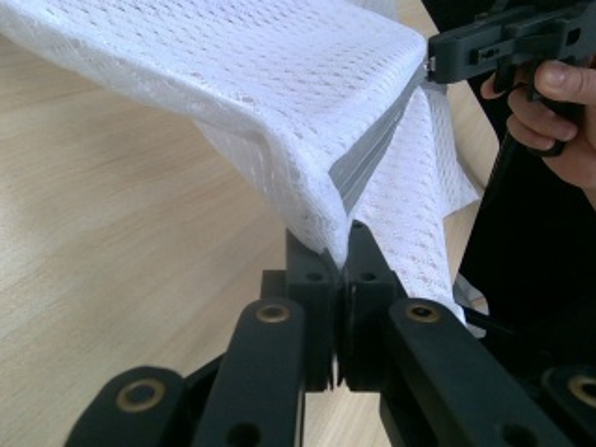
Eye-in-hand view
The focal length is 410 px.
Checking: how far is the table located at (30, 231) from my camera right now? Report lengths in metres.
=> Depth: 0.108 metres.
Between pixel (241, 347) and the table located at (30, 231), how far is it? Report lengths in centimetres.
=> About 8.0 centimetres.
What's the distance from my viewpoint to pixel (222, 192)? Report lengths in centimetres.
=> 16.1 centimetres, roughly.
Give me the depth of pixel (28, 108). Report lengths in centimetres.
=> 11.7 centimetres.
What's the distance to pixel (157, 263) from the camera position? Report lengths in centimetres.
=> It's roughly 13.1 centimetres from the lens.
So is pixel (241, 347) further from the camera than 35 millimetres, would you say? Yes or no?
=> yes
